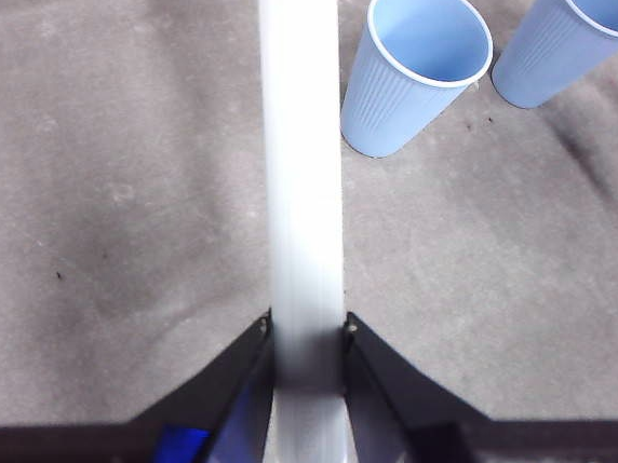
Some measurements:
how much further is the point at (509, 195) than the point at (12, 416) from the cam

13.5 centimeters

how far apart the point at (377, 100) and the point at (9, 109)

24.9 centimeters

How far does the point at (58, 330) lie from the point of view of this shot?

29.0 centimeters

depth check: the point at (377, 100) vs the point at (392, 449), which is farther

the point at (377, 100)

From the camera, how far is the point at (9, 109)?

33.5 centimeters

